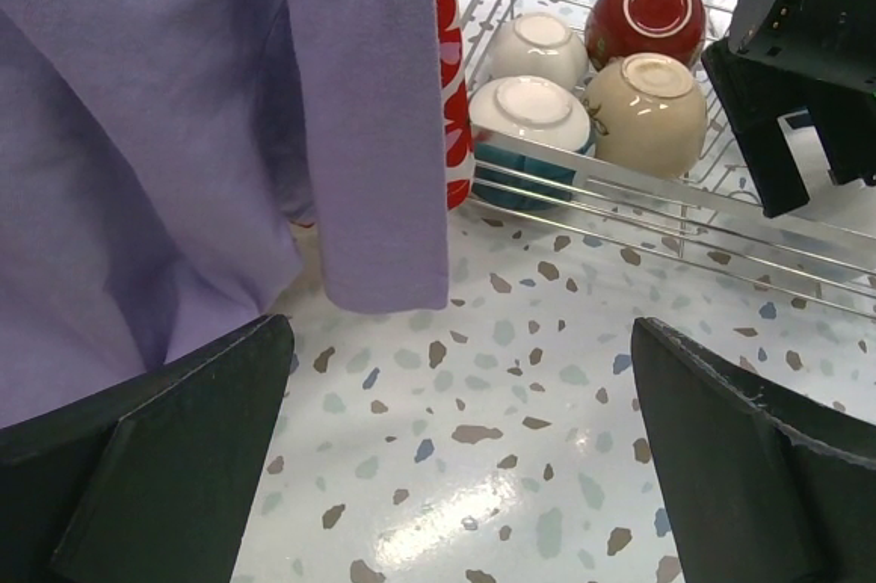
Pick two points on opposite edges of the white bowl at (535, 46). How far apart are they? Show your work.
Actual size ≈ 8.9 cm
Opposite edges: (492, 41), (586, 56)
Size in pixels = sqrt((586 - 492)^2 + (56 - 41)^2) = 95 px
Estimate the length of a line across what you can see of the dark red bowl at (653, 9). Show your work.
Actual size ≈ 10.2 cm
Opposite edges: (589, 19), (704, 17)
Size in pixels = sqrt((704 - 589)^2 + (19 - 17)^2) = 115 px
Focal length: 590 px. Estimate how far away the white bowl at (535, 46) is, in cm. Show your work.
Distance from the camera = focal length * actual size / size in pixels = 590 * 8.9 / 95 = 55.3 cm
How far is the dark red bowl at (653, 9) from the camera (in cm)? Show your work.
Distance from the camera = focal length * actual size / size in pixels = 590 * 10.2 / 115 = 52.3 cm
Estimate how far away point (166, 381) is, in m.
0.097
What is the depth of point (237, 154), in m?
0.227
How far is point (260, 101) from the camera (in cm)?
23.2
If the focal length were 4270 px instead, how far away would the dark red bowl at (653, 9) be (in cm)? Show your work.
Distance from the camera = focal length * actual size / size in pixels = 4270 * 10.2 / 115 = 378.7 cm
